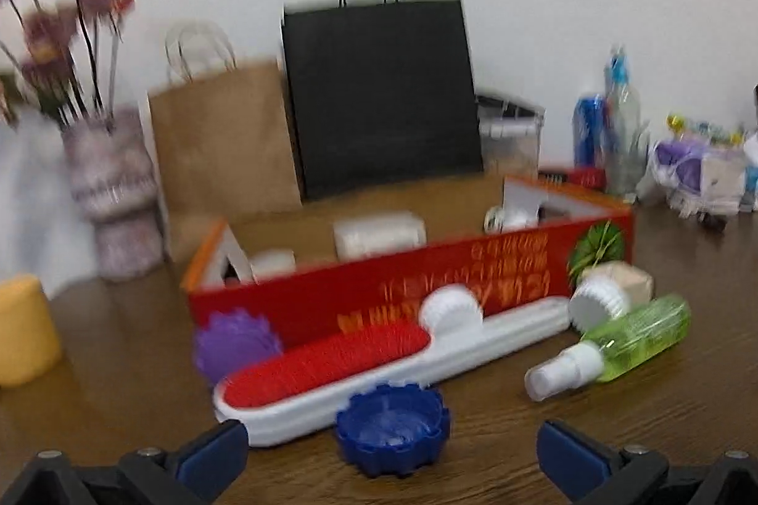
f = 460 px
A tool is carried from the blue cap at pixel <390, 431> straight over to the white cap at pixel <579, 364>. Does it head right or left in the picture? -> right
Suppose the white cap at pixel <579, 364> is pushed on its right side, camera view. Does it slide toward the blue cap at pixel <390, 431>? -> yes
